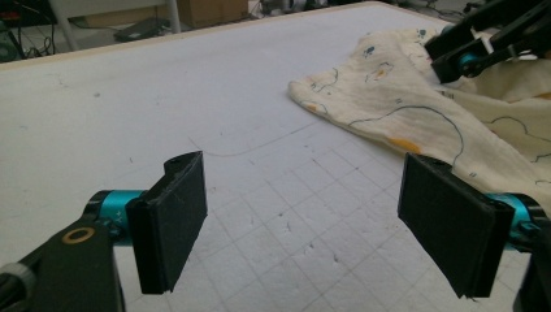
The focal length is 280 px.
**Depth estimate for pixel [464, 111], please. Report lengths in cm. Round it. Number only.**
21

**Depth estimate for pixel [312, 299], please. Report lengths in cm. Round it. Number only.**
13

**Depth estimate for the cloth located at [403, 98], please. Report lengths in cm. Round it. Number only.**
23

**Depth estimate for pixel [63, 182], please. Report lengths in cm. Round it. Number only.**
17

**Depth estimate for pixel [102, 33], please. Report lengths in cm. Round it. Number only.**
204

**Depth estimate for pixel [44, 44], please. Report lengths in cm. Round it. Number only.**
173

